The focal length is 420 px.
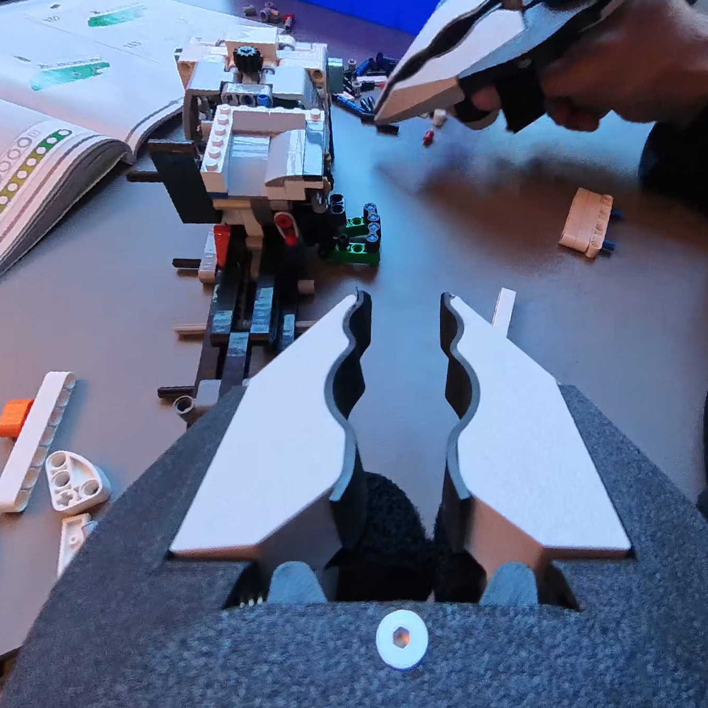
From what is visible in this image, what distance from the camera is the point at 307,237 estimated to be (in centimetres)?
21.9

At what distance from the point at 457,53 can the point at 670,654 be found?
0.886ft

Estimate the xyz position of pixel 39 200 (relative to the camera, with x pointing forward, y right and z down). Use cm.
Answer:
(23.5, -15.5, -7.8)

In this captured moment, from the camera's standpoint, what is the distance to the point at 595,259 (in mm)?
236

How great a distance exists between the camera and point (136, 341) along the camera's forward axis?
210mm

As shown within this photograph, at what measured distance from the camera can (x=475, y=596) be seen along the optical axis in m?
0.150

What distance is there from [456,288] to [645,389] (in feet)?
0.357

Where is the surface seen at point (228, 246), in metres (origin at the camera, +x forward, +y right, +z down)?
(0.211, -0.057, -0.052)

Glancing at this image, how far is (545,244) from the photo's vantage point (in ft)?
0.798

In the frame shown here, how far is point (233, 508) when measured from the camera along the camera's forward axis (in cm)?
7.3

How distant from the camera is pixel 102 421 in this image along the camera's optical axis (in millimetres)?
190

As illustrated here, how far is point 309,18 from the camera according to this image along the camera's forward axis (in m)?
0.382

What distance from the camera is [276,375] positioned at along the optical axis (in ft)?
0.335

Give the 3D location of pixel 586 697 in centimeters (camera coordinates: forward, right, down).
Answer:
(4.3, 2.5, 3.7)
